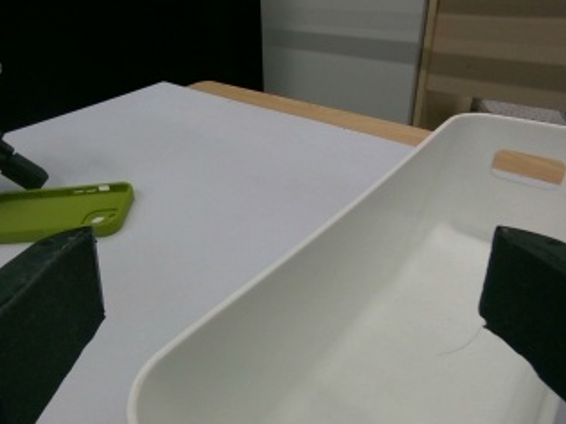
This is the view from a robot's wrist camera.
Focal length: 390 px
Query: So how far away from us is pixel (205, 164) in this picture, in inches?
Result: 17.2 in.
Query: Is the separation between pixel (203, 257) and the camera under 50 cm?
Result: Yes.
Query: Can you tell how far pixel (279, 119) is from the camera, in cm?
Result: 53.8 cm.
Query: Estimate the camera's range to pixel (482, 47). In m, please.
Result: 1.320 m.
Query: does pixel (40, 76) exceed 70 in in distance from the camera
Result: No.
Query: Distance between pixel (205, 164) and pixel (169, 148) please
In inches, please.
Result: 2.9 in.
